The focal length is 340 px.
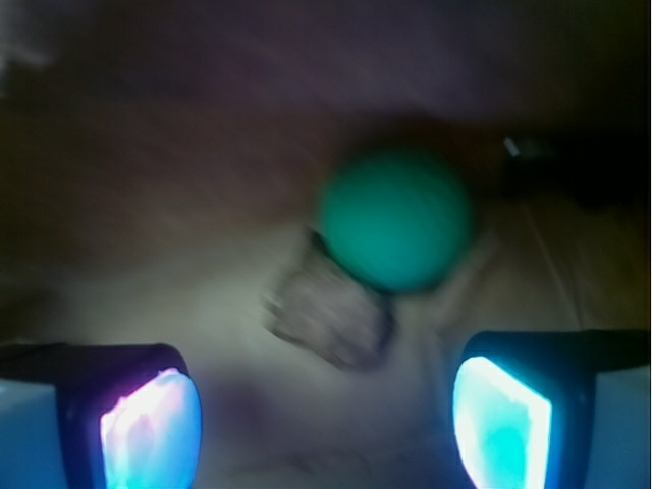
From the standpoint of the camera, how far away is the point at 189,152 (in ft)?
0.317

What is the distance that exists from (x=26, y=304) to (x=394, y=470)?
135 mm

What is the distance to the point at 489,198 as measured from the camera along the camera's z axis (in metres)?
0.108

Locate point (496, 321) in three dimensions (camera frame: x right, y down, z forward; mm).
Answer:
(57, 22, 101)

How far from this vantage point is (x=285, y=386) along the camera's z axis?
0.102 metres

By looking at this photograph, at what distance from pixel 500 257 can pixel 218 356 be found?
0.095m

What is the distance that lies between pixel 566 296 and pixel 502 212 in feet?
0.107

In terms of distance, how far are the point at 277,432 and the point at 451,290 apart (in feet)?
0.226

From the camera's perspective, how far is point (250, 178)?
105mm

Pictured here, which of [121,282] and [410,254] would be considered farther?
[121,282]

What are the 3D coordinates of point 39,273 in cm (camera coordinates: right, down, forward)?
(-9.3, 0.8, 10.9)

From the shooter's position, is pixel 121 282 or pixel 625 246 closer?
pixel 625 246

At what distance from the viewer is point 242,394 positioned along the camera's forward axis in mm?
103

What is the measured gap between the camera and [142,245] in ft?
0.364

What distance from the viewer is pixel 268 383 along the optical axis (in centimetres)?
10.3

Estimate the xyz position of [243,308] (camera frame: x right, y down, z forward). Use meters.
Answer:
(-0.021, 0.019, 0.110)

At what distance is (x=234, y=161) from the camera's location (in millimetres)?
100

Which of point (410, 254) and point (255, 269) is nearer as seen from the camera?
point (410, 254)

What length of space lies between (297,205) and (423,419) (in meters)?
0.076

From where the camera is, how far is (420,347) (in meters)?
0.101

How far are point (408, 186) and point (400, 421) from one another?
6.8cm
